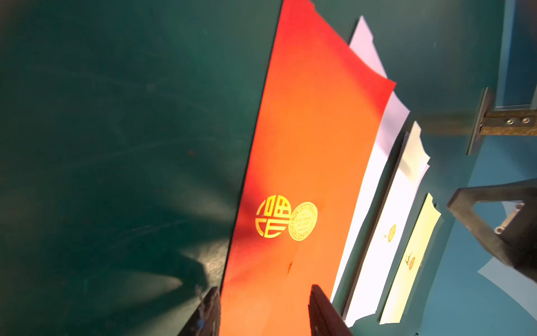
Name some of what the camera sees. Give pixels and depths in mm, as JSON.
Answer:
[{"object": "gold seal", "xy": [302, 221], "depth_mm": 130}, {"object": "red paper", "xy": [314, 146], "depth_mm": 121}]

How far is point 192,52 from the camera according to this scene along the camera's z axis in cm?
7.1

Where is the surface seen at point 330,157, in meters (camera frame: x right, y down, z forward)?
(0.047, -0.017, 0.133)

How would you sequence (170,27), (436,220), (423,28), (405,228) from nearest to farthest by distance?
1. (170,27)
2. (423,28)
3. (405,228)
4. (436,220)

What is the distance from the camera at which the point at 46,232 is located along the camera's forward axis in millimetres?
59

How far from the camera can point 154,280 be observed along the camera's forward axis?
82 millimetres

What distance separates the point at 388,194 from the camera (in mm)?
202

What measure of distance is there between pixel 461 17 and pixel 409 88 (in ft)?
0.462

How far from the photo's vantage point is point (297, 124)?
10.8 cm

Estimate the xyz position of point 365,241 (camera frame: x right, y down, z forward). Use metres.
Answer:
(0.108, 0.059, 0.202)

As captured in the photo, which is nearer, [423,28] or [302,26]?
[302,26]

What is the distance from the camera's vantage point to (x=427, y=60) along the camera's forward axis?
19.3 cm

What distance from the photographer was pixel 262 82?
0.090 m

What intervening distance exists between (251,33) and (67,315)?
12.4 cm

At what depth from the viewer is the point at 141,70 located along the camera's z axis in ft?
0.209

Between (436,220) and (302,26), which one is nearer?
(302,26)

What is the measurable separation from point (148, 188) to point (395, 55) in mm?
200

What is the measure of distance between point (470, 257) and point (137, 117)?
84.8cm
